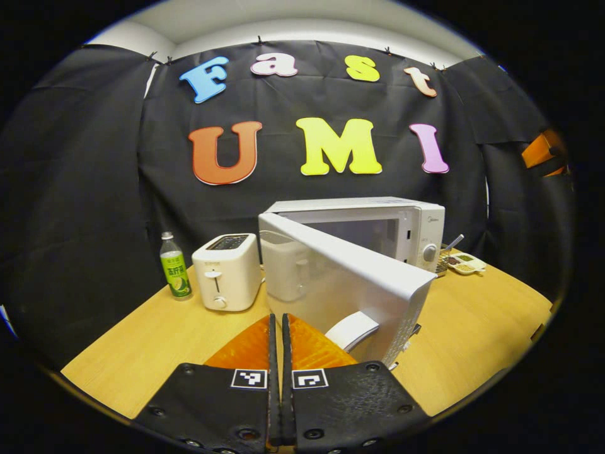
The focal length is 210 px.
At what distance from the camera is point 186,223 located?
68.2 cm

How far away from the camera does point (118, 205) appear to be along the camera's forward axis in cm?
51.9

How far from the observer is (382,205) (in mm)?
392

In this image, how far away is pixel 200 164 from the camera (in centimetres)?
66.7

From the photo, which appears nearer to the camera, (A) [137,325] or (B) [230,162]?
(A) [137,325]

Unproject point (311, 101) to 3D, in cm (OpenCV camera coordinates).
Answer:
(5.4, -61.4, 71.2)

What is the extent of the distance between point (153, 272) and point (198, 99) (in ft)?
2.881

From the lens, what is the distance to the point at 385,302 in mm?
111

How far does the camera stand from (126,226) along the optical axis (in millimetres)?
553

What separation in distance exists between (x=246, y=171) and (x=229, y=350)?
2.379 ft

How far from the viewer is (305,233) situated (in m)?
0.226

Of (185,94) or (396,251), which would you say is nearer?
(396,251)

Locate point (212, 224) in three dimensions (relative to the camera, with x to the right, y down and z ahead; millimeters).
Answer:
(-338, -13, 707)

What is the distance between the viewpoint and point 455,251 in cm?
65.4

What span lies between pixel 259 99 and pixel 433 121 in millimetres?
861

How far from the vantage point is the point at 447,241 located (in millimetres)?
817

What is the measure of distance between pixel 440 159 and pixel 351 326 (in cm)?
102.4

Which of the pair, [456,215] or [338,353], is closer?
[338,353]

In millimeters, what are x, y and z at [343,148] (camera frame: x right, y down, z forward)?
(175, -364, 760)

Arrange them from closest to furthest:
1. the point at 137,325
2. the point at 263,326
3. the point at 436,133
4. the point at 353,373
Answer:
1. the point at 353,373
2. the point at 263,326
3. the point at 137,325
4. the point at 436,133

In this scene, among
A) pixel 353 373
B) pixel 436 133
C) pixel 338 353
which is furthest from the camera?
pixel 436 133

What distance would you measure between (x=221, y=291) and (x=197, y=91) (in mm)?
925

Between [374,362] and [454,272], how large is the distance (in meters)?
0.643
